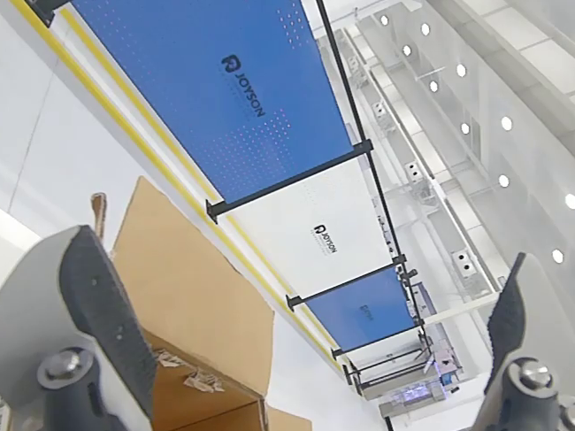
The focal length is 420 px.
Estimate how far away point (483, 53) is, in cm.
781.1
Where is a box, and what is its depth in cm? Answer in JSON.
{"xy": [207, 325], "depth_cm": 43.2}
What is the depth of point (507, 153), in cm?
755.1
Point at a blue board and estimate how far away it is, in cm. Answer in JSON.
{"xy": [207, 26], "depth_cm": 197.5}
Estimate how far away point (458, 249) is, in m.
7.779
